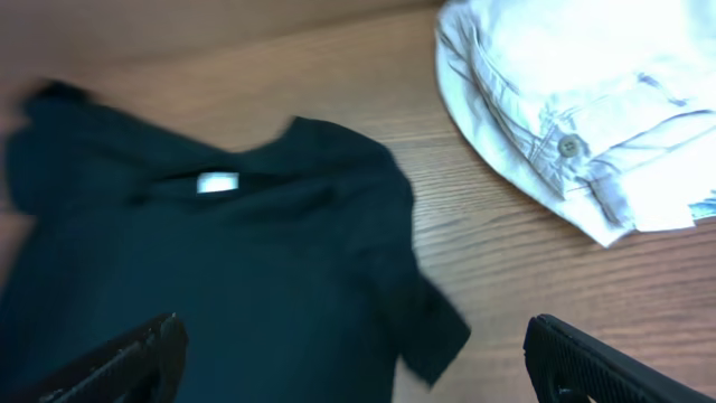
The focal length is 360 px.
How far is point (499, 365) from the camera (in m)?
0.334
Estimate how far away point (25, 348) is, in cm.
36.7
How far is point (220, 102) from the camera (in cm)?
41.3
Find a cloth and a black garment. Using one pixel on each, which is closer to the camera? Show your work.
Cloth: pixel (580, 100), depth ≈ 27.8 cm
Black garment: pixel (274, 259), depth ≈ 36.7 cm
Compare the depths: 27.8 < 36.7
Answer: cloth
